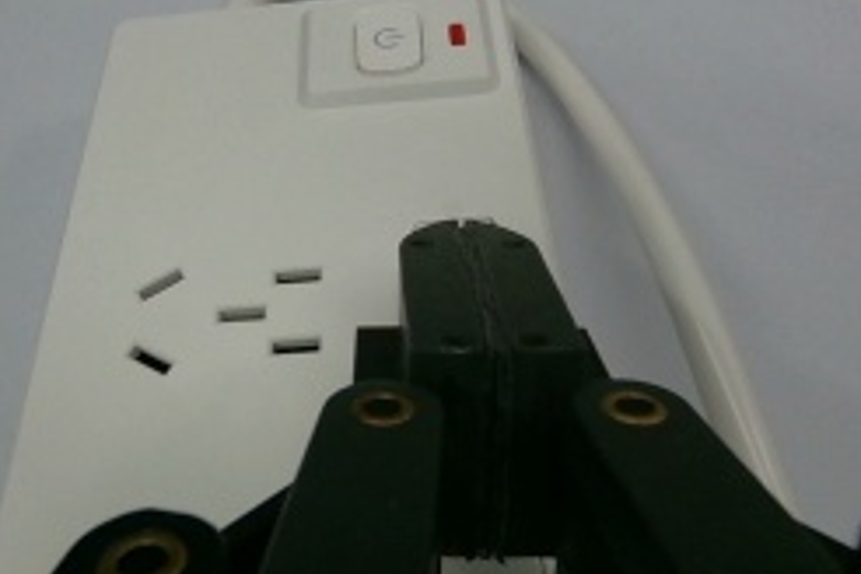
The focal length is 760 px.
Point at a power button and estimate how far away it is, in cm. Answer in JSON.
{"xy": [386, 26], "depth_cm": 15.5}
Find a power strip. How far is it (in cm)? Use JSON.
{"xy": [309, 124], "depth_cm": 14.5}
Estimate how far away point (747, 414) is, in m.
0.109
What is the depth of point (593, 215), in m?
0.159
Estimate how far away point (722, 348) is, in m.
0.117
